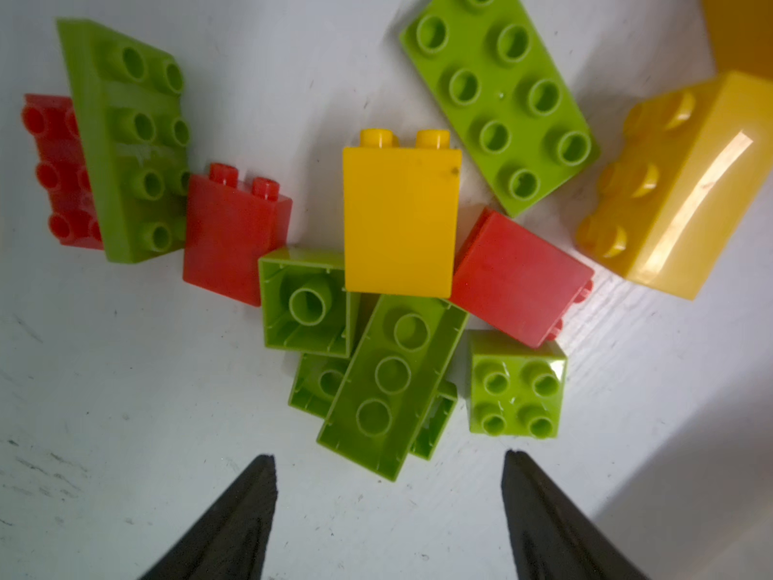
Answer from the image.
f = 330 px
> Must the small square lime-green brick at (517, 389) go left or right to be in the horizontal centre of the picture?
left
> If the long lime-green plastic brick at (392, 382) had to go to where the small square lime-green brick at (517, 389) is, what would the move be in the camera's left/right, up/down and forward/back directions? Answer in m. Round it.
right 0.04 meters; down 0.00 meters; back 0.00 meters
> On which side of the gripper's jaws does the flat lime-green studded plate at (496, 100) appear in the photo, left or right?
right
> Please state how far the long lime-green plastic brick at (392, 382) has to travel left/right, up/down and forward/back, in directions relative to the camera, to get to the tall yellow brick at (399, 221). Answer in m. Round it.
right 0.00 meters; up 0.05 meters; back 0.03 meters
